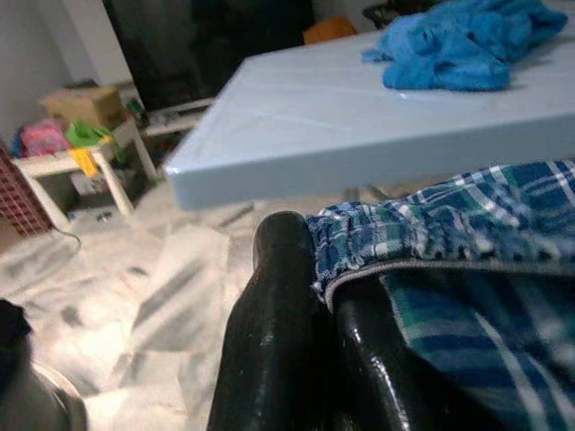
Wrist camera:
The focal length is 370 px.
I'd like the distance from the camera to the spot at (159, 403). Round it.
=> Approx. 96 centimeters
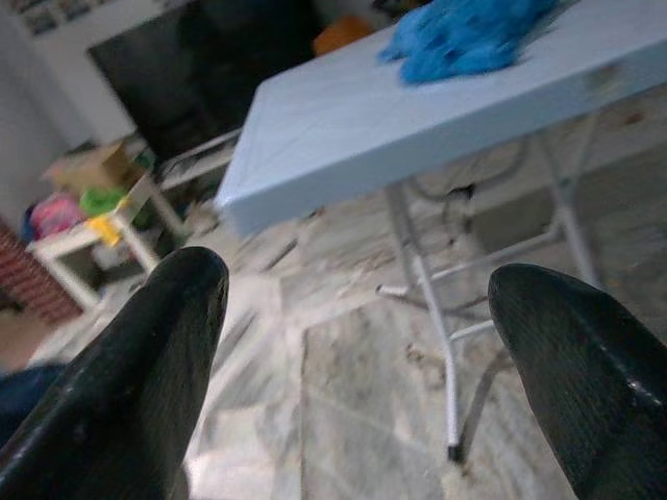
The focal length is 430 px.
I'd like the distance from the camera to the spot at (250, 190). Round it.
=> Approx. 43 centimeters
